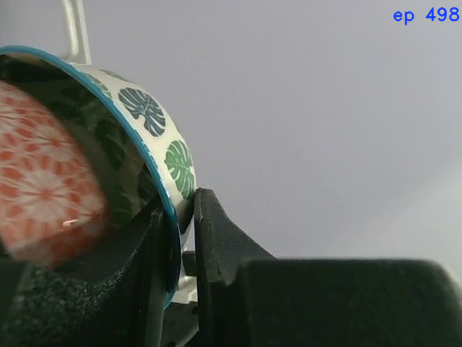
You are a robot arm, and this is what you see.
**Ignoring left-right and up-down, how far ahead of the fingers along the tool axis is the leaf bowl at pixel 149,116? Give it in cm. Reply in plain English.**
0.5 cm from the fingertips.

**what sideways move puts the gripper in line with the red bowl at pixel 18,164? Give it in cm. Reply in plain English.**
4.1 cm to the left, roughly.

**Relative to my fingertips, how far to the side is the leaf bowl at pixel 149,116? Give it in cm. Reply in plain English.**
1.0 cm to the left or so.

